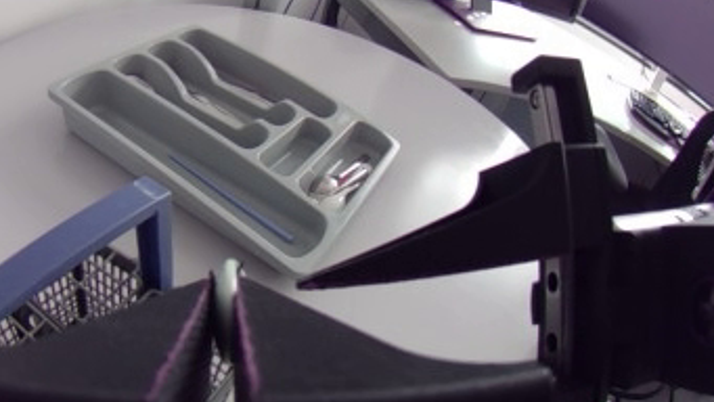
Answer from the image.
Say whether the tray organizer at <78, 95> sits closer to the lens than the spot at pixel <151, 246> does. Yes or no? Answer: No
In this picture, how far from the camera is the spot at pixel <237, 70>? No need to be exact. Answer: I'd say 0.66 metres.
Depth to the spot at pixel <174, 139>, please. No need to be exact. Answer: 0.51 metres, roughly.
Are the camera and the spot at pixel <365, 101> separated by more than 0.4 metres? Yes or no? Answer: Yes
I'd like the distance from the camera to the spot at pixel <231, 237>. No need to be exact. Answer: I'd say 0.45 metres.
